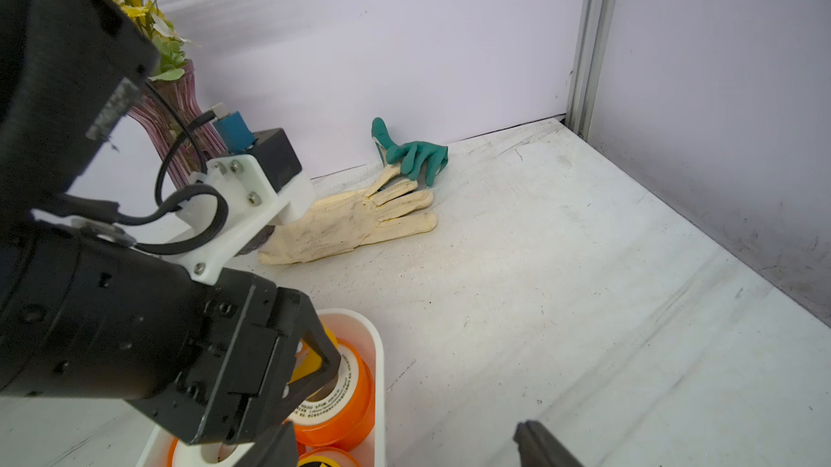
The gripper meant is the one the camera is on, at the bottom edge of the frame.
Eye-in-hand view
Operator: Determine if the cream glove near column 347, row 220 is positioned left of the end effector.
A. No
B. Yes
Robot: B
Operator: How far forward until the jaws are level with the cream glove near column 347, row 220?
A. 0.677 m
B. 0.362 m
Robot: B
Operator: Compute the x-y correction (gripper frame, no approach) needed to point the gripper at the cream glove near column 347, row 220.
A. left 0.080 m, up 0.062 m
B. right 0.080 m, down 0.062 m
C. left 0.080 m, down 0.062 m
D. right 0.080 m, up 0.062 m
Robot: C
